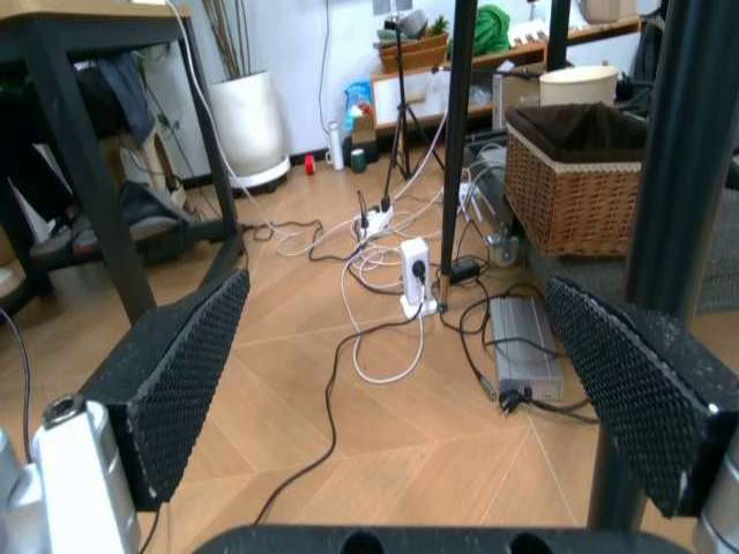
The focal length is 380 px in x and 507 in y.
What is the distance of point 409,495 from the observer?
0.70 metres

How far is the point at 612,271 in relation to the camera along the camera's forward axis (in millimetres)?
907

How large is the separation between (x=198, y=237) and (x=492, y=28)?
5.670ft

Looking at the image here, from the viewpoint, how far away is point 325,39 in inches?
89.87

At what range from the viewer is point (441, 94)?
209.5cm

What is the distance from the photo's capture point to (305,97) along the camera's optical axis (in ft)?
7.79

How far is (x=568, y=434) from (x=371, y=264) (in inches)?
30.87

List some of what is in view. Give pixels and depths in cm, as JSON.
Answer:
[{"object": "power strip", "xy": [413, 278], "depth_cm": 106.3}]

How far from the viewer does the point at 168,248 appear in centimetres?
159.3

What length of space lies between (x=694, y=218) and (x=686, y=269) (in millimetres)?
28

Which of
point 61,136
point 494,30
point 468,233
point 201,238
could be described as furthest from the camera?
point 494,30

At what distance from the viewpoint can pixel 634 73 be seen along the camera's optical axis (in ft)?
6.83

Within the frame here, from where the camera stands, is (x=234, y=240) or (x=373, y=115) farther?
(x=373, y=115)

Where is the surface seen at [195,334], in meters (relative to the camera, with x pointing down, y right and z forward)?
(0.011, -0.046, 0.099)

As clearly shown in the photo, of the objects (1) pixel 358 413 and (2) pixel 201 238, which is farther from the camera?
(2) pixel 201 238

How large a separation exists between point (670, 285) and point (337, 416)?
2.328 feet

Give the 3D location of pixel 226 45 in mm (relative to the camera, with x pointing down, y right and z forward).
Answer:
(-941, -774, 2027)

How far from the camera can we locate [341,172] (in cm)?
226.4
